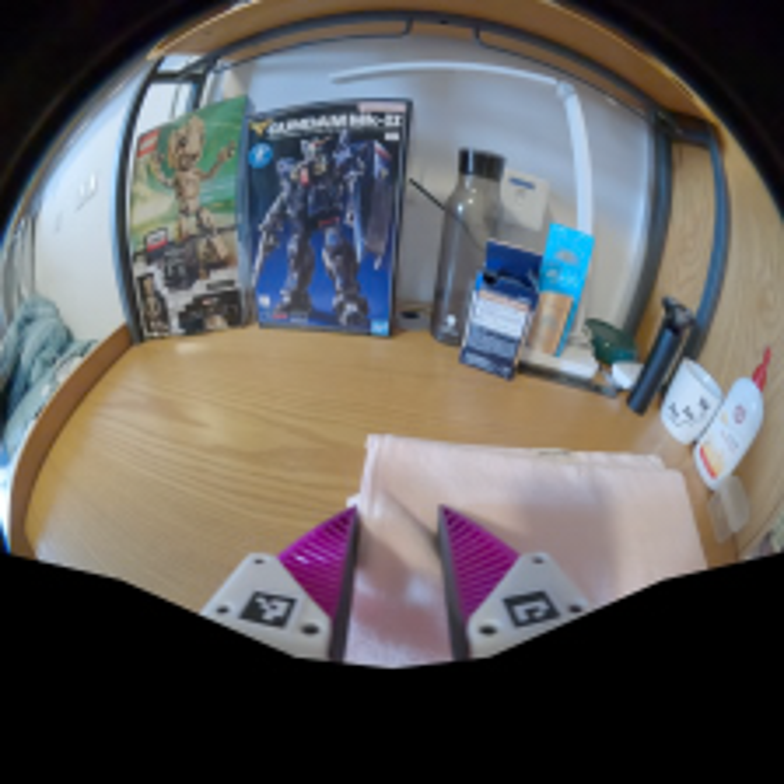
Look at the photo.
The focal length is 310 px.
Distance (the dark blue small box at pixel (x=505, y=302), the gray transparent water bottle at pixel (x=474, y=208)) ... 11.8cm
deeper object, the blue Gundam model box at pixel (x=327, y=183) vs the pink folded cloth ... The blue Gundam model box
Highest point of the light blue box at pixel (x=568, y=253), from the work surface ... 17.9cm
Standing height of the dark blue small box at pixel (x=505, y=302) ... 13.9cm
